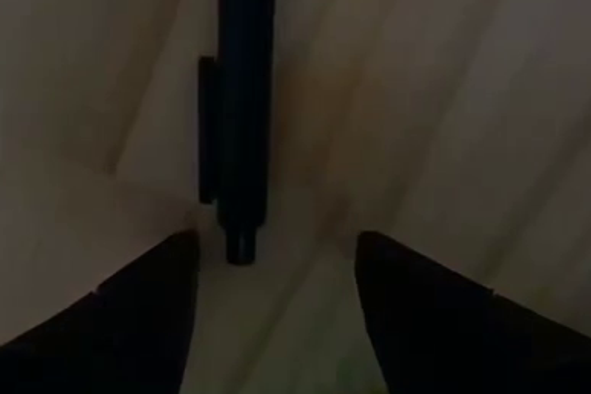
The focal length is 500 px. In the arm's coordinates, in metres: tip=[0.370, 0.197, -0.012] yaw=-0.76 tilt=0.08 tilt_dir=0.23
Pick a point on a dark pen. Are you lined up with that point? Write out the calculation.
Dark pen: pixel (245, 61)
Spot straight below the gripper: (287, 258)
Error right in the image: about -0.010 m
Error up in the image: about 0.043 m
Image right, in the arm's axes = (cos(yaw), sin(yaw)) = (cos(-0.76), sin(-0.76)) = (0.725, -0.689)
Image up, in the arm's axes = (-sin(yaw), cos(yaw)) = (0.689, 0.725)
Move = error right * image right + error up * image up = -0.010 * (0.725, -0.689) + 0.043 * (0.689, 0.725) = (0.022, 0.038) m
Target = tip + move = (0.370, 0.197) + (0.022, 0.038) = (0.392, 0.235) m
Distance to move = sqrt(0.022^2 + 0.038^2) = 0.044 m
Lined up (within 0.02 m)? 0.044 >= 0.02, so no
